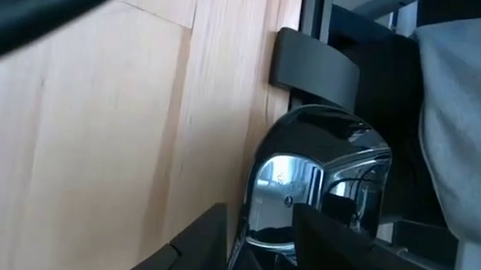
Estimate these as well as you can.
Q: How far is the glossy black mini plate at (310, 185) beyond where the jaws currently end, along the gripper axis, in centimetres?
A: 1.4
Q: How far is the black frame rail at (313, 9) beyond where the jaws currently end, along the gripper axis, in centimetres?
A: 8.0
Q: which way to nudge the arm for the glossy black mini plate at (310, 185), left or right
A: right
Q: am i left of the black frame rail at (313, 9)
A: yep
